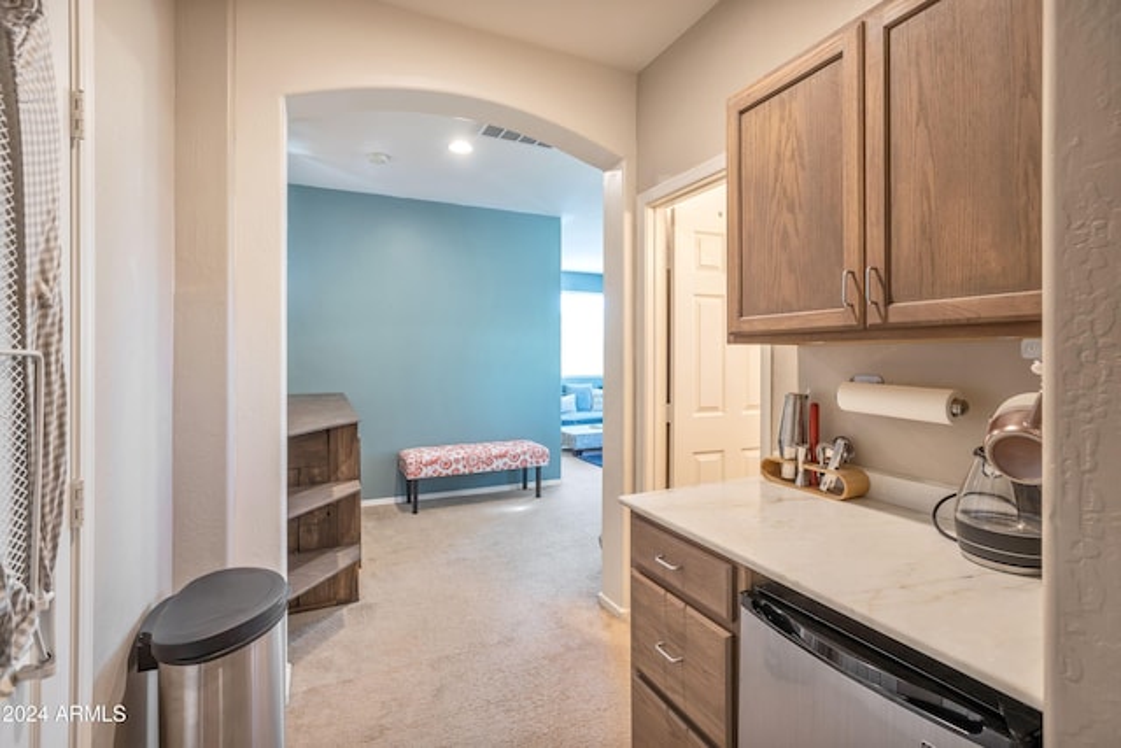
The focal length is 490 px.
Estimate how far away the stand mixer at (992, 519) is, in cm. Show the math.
Edges: (981, 448), (981, 565)
Actual size ≈ 25.6 cm
Size in pixels = 565 − 448 = 117 px
Distance from the camera = focal length × actual size / size in pixels = 490 × 25.6 / 117 = 107.2 cm
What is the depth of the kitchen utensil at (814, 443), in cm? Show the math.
Edges: (814, 401), (813, 484)
Actual size ≈ 28.0 cm
Size in pixels = √((814 − 813)² + (484 − 401)²) = 83 px
Distance from the camera = focal length × actual size / size in pixels = 490 × 28.0 / 83 = 165.3 cm
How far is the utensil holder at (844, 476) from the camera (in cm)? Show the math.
Edges: (760, 473), (870, 486)
Actual size ≈ 34.3 cm
Size in pixels = √((870 − 760)² + (486 − 473)²) = 111 px
Distance from the camera = focal length × actual size / size in pixels = 490 × 34.3 / 111 = 151.4 cm
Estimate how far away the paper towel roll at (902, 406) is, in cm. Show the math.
Edges: (836, 394), (968, 409)
Actual size ≈ 36.5 cm
Size in pixels = √((968 − 836)² + (409 − 394)²) = 133 px
Distance from the camera = focal length × actual size / size in pixels = 490 × 36.5 / 133 = 134.5 cm
